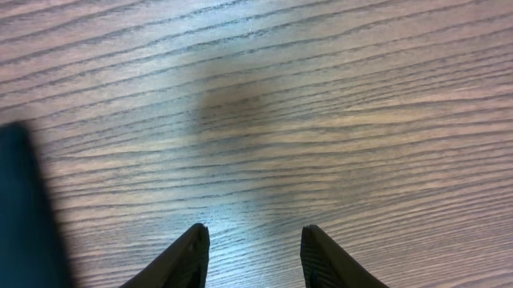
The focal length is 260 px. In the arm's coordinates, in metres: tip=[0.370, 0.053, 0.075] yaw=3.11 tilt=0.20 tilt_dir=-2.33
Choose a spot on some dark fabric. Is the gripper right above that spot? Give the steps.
Dark fabric: pixel (34, 268)
Going straight down, the gripper lands at: (238, 161)
Offset right in the image ≈ -0.143 m
Offset up in the image ≈ -0.076 m
Image right, in the arm's axes = (cos(yaw), sin(yaw)) = (cos(3.11), sin(3.11)) = (-1.000, 0.032)
Image up, in the arm's axes = (-sin(yaw), cos(yaw)) = (-0.032, -1.000)
Move = offset right * image right + offset up * image up = -0.143 * (-1.000, 0.032) + (-0.076) * (-0.032, -1.000) = (0.145, 0.071) m
Target = tip + move = (0.370, 0.053) + (0.145, 0.071) = (0.515, 0.124) m
Distance to move = sqrt(0.145^2 + 0.071^2) = 0.161 m
Lined up (within 0.02 m)? 0.161 >= 0.02, so no
